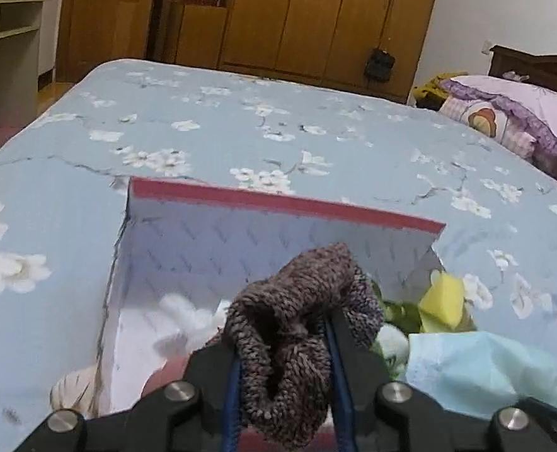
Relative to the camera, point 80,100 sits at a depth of 0.743 meters.
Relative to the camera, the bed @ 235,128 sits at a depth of 0.739 meters.
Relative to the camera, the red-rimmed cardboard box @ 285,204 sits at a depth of 0.302 meters.
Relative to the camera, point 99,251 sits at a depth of 0.333 meters.
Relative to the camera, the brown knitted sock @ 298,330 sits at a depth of 0.106 meters.
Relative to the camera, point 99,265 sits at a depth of 0.316 meters.
